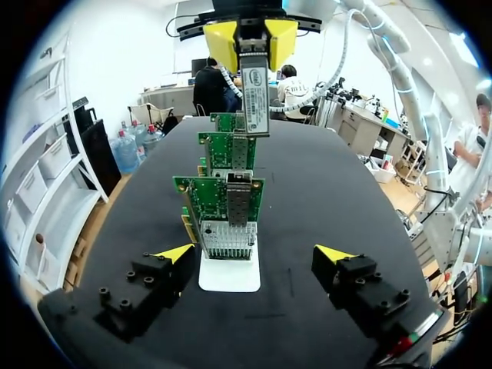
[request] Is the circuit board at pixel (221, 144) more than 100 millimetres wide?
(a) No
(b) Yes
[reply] a
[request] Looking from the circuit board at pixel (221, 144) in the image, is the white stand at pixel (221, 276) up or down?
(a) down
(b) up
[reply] a
